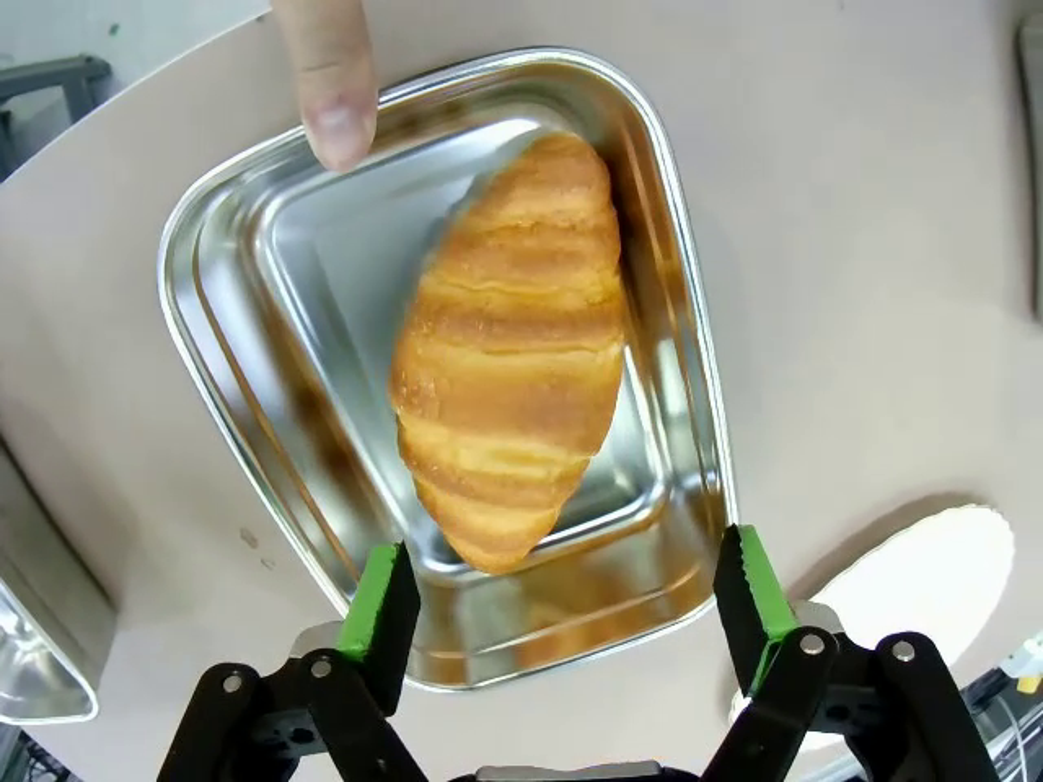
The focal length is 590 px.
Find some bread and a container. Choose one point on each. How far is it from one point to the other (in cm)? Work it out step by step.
Bread: pixel (509, 357), depth ≈ 15.8 cm
Container: pixel (290, 261), depth ≈ 17.5 cm
Gap in the image plane ≈ 7.7 cm
Depth gap = 17.5 − 15.8 = 1.7 cm
Distance = √(gap in the image plane² + depth gap²) = √(7.7² + 1.7²) = 7.9 cm
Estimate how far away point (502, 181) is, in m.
0.156
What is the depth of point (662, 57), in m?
0.163
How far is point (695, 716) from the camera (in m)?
0.318
